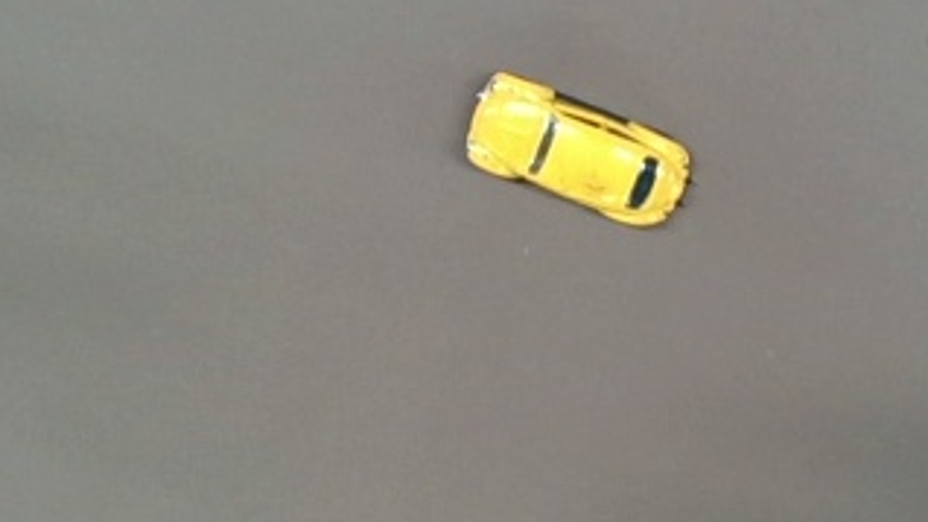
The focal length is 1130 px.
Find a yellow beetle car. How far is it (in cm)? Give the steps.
Position in the image: (544, 138)
Endpoints: (473, 111), (685, 193)
Apparent size = √((685 - 473)² + (193 - 111)²) = 227 px
True size ≈ 10.9 cm
Distance from the camera = focal length · true size / apparent size = 1130 · 10.9 / 227 = 54.3 cm
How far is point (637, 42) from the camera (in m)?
0.555
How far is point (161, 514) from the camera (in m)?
0.604
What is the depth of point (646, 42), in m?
0.554
